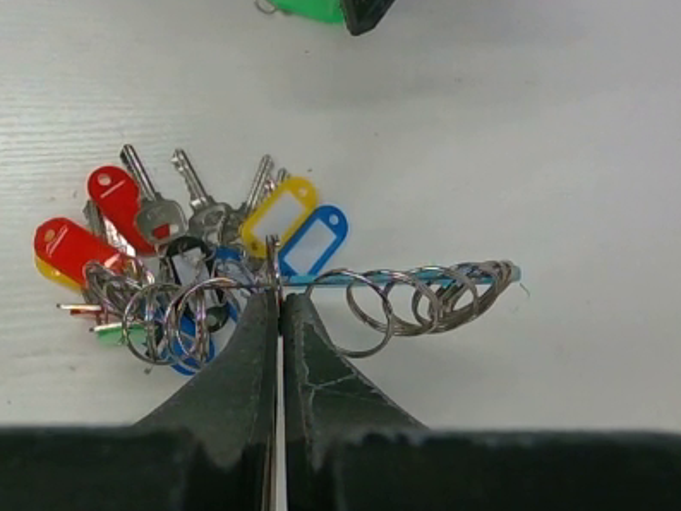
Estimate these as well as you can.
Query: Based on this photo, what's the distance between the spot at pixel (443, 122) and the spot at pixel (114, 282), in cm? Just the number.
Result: 20
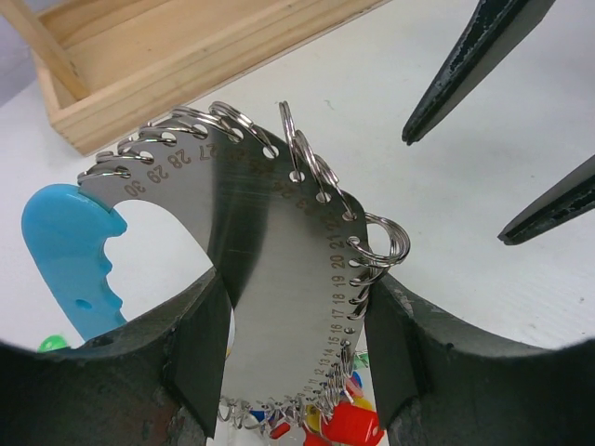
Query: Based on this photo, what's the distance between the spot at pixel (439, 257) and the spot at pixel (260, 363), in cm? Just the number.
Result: 18
